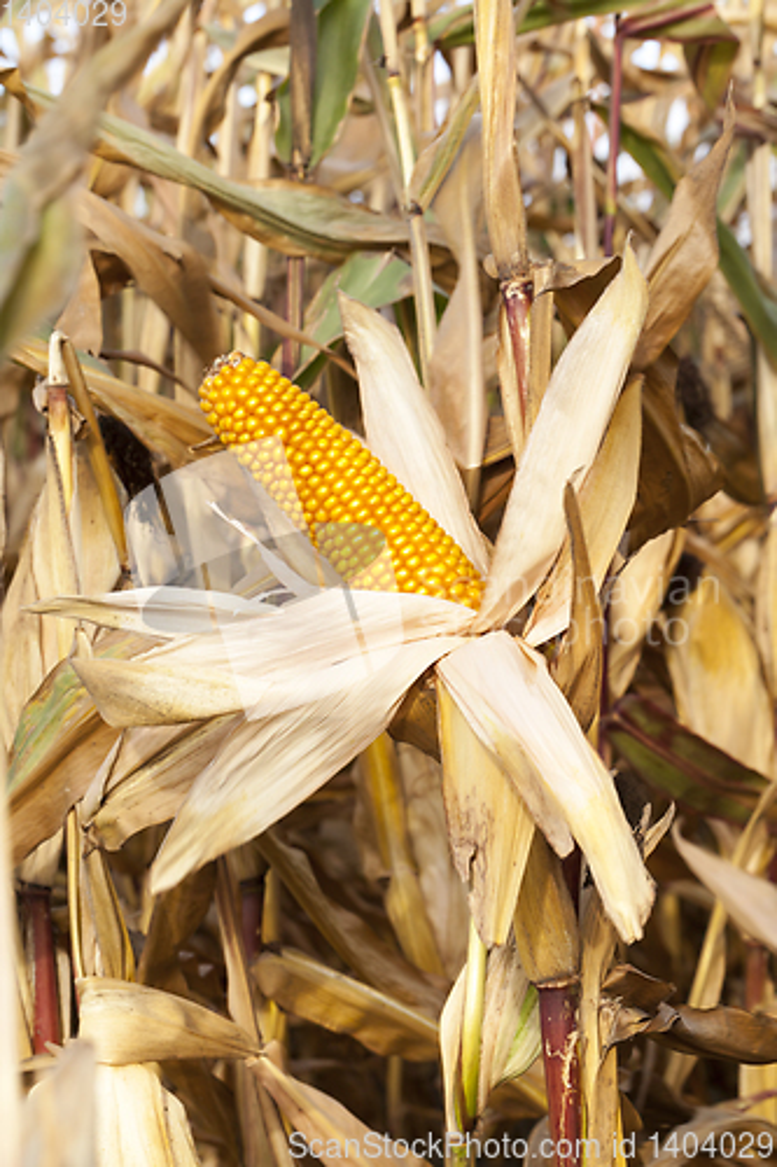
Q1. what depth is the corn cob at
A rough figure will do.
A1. Around 569mm.

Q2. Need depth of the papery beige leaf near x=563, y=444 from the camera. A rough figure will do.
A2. Around 556mm.

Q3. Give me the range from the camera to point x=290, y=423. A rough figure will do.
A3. Around 574mm.

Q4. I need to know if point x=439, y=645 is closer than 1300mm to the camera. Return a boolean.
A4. True

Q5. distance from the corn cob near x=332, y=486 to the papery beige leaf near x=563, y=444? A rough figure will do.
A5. Around 103mm.

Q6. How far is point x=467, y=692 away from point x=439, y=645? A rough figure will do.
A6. Around 30mm.

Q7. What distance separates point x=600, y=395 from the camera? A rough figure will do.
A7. Around 554mm.

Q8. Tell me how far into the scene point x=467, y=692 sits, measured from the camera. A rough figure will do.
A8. Around 527mm.

